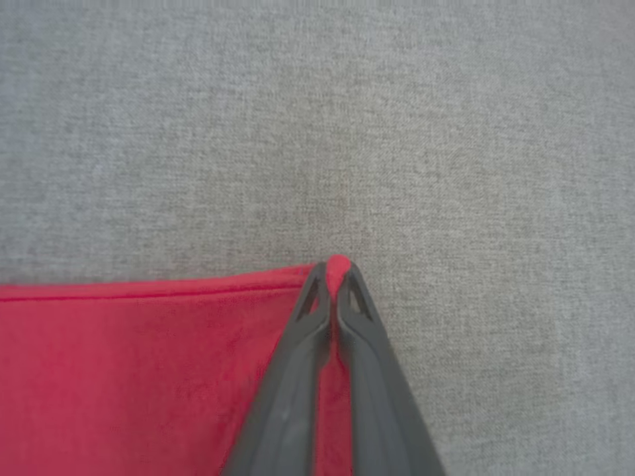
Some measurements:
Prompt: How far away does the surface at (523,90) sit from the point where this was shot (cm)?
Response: Its depth is about 13.1 centimetres.

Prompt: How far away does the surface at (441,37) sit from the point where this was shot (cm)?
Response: Its depth is about 13.3 centimetres.

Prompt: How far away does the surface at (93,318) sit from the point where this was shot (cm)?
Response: Its depth is about 9.9 centimetres.

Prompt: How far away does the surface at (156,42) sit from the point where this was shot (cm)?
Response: Its depth is about 12.0 centimetres.

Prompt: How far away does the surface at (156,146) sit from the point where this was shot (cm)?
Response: Its depth is about 11.1 centimetres.

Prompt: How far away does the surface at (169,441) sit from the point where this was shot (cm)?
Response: Its depth is about 9.4 centimetres.

